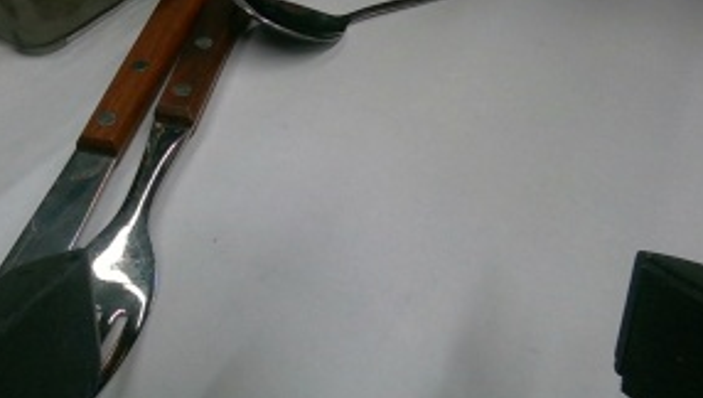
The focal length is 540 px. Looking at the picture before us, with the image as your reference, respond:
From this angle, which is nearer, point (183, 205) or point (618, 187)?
point (183, 205)

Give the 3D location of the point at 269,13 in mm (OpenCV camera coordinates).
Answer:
(-31, -68, 200)

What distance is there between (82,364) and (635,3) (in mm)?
285

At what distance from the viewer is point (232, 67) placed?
0.198 m

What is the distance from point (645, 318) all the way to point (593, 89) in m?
0.164

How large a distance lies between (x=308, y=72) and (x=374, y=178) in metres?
0.055

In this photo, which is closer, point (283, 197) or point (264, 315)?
point (264, 315)

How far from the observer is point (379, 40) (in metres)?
0.222

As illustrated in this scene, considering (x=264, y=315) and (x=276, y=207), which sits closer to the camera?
(x=264, y=315)

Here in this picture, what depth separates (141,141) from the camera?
166 mm

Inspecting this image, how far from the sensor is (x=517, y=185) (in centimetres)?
18.0

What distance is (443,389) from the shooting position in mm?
131

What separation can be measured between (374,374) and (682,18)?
23.7cm

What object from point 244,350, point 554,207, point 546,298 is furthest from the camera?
point 554,207

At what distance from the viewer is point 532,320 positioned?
0.484 feet

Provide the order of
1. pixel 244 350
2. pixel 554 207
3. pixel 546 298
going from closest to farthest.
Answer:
1. pixel 244 350
2. pixel 546 298
3. pixel 554 207

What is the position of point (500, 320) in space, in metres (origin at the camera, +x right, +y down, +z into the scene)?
(0.040, 0.033, 0.146)

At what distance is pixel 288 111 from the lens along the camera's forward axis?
187mm

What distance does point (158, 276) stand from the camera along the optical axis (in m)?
0.138

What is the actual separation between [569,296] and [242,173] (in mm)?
103

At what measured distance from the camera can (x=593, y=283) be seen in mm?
158

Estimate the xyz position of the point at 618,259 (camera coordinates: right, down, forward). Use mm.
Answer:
(80, 18, 166)

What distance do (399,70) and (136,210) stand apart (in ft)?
0.374
